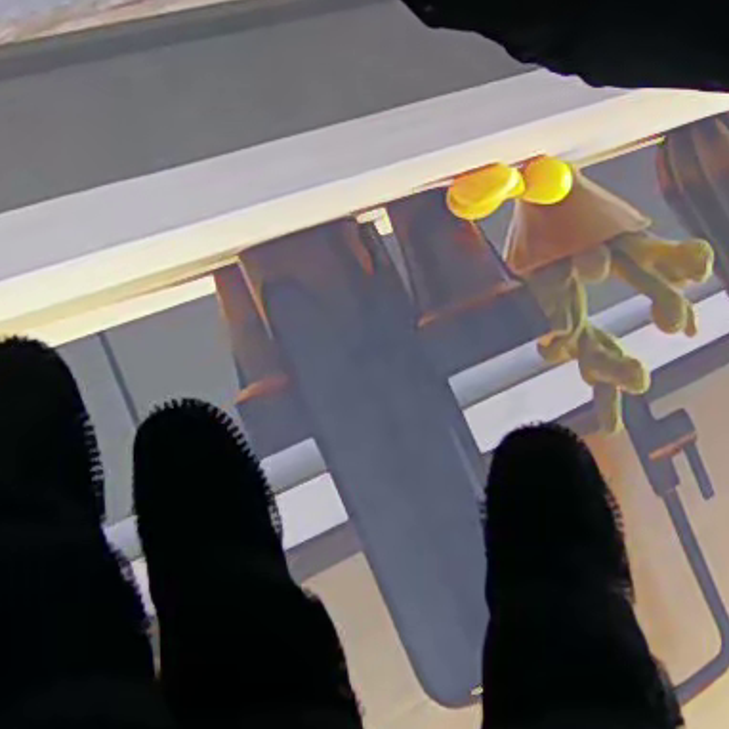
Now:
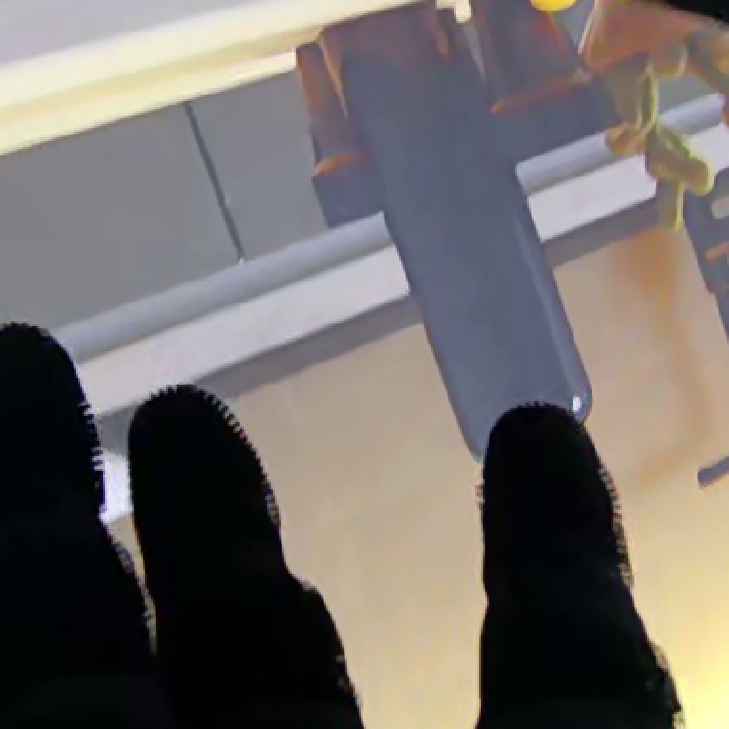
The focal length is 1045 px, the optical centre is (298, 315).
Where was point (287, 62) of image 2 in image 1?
[206, 286]
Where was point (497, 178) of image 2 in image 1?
[429, 391]
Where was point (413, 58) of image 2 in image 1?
[335, 275]
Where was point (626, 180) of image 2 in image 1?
[562, 387]
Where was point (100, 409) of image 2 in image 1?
hidden
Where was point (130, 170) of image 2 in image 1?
hidden
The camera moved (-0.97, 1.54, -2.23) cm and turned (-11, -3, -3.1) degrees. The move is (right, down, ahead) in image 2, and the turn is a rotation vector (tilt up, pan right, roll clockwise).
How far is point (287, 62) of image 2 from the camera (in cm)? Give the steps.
Match in image 1: (206, 286)
Lens distortion: small
Without the rotation = (206, 286) rotated by (11, 3, 3.1) degrees = (267, 78)
Shift in x = 267 - 287 = -20 px
Pixels from centre = 267 - 298 = -31 px
Depth = (focal length · move right - pixels from centre · move ahead) / shift = (1045 · (-0.97) - (-31) · (-2.23)) / (-20) = (-1013.65 - 69.13) / (-20) = -1082.78 / (-20) = 54.1 cm
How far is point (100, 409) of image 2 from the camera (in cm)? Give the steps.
Match in image 1: hidden, so can't triangulate
Depth by eye ≈ 49.5 cm
